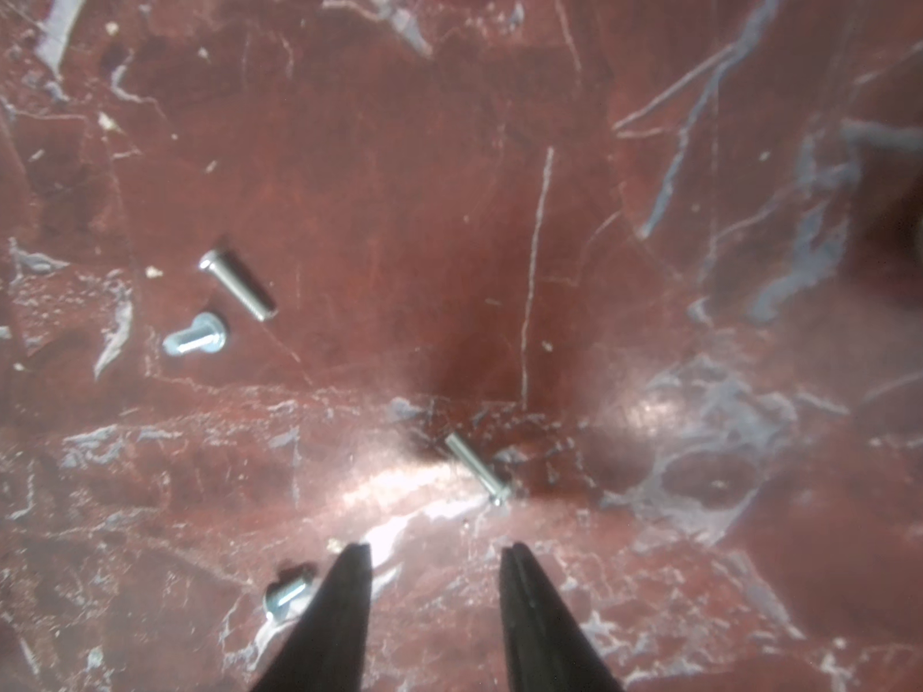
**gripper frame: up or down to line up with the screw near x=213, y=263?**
Move up.

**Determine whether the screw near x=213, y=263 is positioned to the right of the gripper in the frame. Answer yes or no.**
No.

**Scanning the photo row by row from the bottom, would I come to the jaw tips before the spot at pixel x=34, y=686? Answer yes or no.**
No.

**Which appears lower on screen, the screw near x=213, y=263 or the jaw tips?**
The jaw tips are lower in the camera image.

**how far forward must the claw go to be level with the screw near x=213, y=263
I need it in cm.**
Something like 4.4 centimeters.

